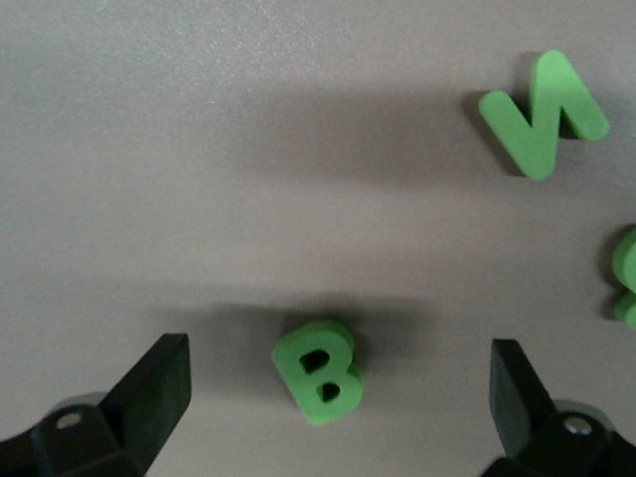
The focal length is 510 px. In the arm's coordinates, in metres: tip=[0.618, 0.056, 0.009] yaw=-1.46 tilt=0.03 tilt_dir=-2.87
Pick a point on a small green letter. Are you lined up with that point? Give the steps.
Small green letter: pixel (314, 356)
Spot straight below the gripper: (341, 359)
Offset right in the picture ≈ -0.010 m
Offset up in the picture ≈ -0.002 m
Picture right, in the arm's axes = (cos(yaw), sin(yaw)) = (cos(-1.46), sin(-1.46)) = (0.111, -0.994)
Picture up, in the arm's axes = (-sin(yaw), cos(yaw)) = (0.994, 0.111)
Move = offset right × picture right + offset up × picture up = -0.010 × (0.111, -0.994) + (-0.002) × (0.994, 0.111) = (-0.003, 0.010) m
Target = tip + move = (0.618, 0.056) + (-0.003, 0.010) = (0.615, 0.066) m
Distance to move = √((-0.003)² + 0.010²) = 0.010 m
Lined up (within 0.02 m)? 0.010 < 0.02, so yes
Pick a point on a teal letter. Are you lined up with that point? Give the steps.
Teal letter: pixel (558, 90)
Spot straight below the gripper: (341, 359)
Offset right in the picture ≈ 0.068 m
Offset up in the picture ≈ 0.085 m
Picture right, in the arm's axes = (cos(yaw), sin(yaw)) = (cos(-1.46), sin(-1.46)) = (0.111, -0.994)
Picture up, in the arm's axes = (-sin(yaw), cos(yaw)) = (0.994, 0.111)
Move = offset right × picture right + offset up × picture up = 0.068 × (0.111, -0.994) + 0.085 × (0.994, 0.111) = (0.092, -0.058) m
Target = tip + move = (0.618, 0.056) + (0.092, -0.058) = (0.710, -0.002) m
Distance to move = √(0.092² + (-0.058)²) = 0.109 m
Lined up (within 0.02 m)? 0.109 ≥ 0.02, so no
